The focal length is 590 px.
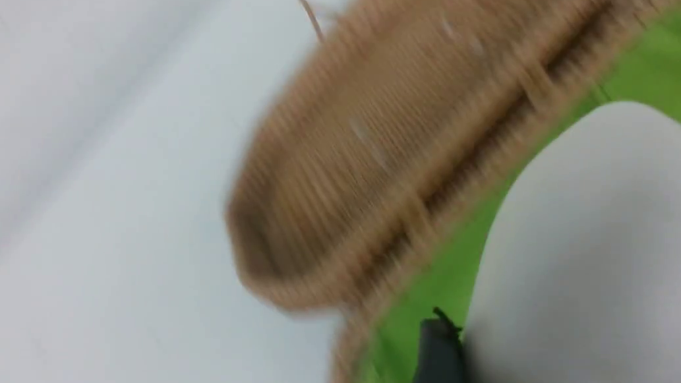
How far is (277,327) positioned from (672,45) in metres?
0.306

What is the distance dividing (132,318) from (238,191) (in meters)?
0.185

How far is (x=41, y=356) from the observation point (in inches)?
21.94

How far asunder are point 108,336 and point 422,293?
0.368m

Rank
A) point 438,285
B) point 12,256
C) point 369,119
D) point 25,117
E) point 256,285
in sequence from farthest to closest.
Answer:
point 12,256 → point 25,117 → point 369,119 → point 256,285 → point 438,285

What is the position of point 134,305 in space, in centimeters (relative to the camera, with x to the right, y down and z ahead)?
(-17.2, 9.6, 50.6)

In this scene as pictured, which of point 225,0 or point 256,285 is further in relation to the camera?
point 225,0

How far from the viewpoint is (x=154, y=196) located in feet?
1.704

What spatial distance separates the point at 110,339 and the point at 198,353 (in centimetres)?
10.2

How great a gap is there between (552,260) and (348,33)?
33.3 cm

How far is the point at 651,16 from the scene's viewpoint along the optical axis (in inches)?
8.26

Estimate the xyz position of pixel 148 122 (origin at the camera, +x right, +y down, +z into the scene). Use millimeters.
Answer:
(-171, -61, 544)

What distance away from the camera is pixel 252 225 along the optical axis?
1.257 feet

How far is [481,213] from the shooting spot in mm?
229

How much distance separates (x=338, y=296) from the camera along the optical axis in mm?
284

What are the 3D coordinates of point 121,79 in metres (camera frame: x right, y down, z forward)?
(-0.201, -0.103, 0.566)

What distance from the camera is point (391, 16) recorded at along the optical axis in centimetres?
39.9

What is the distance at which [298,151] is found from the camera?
1.326 feet

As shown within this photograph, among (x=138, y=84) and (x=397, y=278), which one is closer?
(x=397, y=278)

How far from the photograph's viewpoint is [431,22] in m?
0.365

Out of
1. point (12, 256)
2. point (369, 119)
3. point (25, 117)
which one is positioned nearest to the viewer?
point (369, 119)

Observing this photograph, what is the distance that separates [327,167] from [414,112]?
6.8 centimetres

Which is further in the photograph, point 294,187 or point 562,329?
point 294,187
